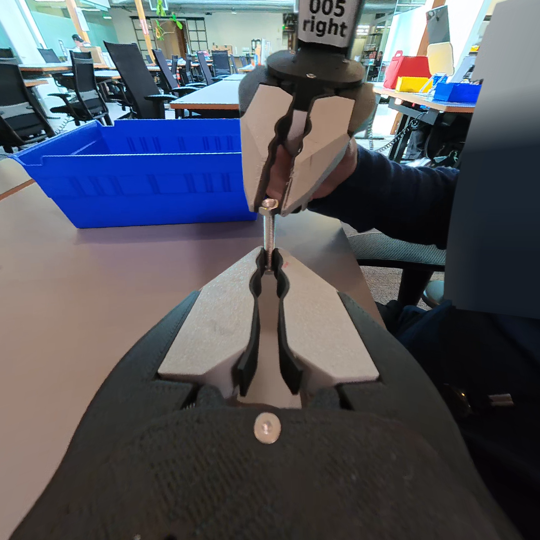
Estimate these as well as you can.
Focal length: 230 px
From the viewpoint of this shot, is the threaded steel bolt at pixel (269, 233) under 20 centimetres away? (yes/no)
Yes.

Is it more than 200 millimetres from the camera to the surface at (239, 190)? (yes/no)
Yes.

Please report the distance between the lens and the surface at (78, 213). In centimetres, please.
In camera coordinates, the surface at (78, 213) has a depth of 31.2 centimetres.

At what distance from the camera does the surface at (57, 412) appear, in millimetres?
From where the picture was taken, the surface at (57, 412) is about 161 millimetres away.

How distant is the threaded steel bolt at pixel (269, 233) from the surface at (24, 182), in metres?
The segment joining the surface at (24, 182) and the threaded steel bolt at pixel (269, 233) has a length of 0.609 metres.

